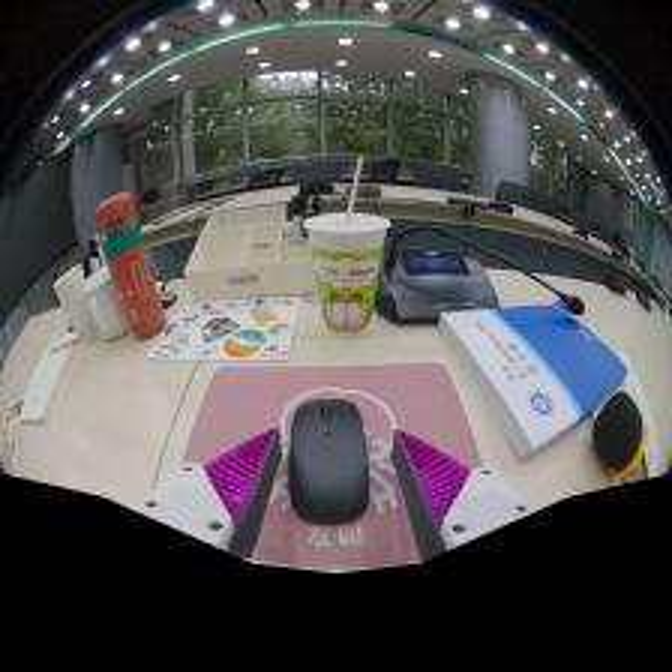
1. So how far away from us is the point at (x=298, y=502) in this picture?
0.151 m
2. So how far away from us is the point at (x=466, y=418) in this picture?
0.218 m
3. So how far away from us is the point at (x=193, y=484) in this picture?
0.083 m
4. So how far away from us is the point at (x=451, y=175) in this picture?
2.814 m
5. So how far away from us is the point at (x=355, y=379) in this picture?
0.264 m
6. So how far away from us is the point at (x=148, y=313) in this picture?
0.313 m
